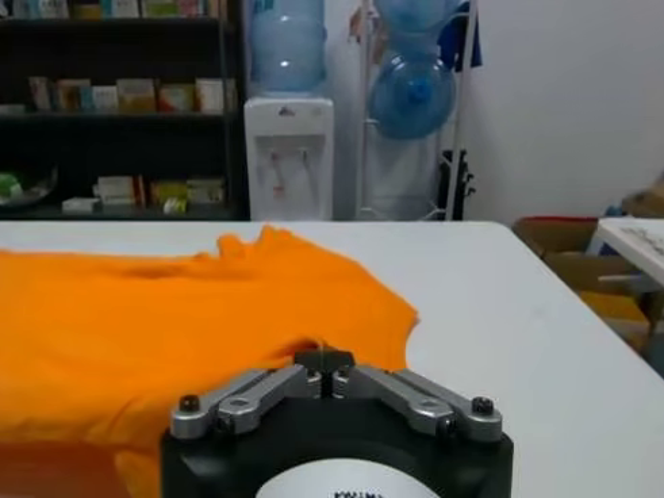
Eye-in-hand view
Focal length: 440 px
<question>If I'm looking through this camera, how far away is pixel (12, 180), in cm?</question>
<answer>162.9</answer>
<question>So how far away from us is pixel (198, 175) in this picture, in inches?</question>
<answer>73.3</answer>
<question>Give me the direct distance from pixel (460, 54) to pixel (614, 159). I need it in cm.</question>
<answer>94.7</answer>
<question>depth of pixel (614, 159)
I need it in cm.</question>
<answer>193.9</answer>
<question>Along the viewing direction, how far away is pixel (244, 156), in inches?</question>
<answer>70.0</answer>
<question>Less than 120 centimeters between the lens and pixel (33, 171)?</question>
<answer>no</answer>
